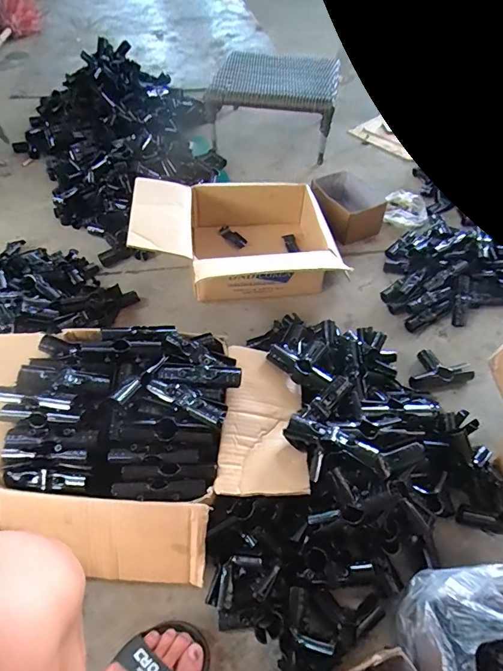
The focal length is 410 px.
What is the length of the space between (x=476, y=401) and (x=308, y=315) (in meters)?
0.401

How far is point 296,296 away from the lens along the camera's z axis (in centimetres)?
100.7

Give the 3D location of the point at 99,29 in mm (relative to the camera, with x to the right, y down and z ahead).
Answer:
(-852, -1713, 2305)

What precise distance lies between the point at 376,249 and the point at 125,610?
100.7cm

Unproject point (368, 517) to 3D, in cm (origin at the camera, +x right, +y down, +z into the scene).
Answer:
(15.9, 24.8, 56.1)

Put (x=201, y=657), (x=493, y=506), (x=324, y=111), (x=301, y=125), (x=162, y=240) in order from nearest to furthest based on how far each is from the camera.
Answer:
(x=201, y=657) < (x=493, y=506) < (x=162, y=240) < (x=324, y=111) < (x=301, y=125)

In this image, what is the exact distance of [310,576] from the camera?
0.607m

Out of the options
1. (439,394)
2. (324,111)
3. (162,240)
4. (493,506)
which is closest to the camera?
(493,506)

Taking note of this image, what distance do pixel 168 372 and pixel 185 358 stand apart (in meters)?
0.053

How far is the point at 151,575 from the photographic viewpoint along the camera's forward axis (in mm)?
606

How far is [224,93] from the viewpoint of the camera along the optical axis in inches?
51.93

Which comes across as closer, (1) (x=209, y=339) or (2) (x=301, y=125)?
(1) (x=209, y=339)

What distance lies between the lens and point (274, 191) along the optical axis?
3.609 feet

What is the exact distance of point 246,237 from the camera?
44.52 inches

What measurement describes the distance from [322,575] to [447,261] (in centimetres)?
80.0

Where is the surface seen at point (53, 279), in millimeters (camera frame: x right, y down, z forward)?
(-457, -130, 950)

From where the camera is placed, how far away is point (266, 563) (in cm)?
58.6

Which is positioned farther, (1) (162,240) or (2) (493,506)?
(1) (162,240)

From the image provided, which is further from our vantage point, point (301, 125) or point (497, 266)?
point (301, 125)

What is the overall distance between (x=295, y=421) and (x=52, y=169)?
1178 millimetres

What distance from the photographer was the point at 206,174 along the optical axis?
139.0 centimetres

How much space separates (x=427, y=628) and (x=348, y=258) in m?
0.834

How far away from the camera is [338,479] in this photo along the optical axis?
57.5cm
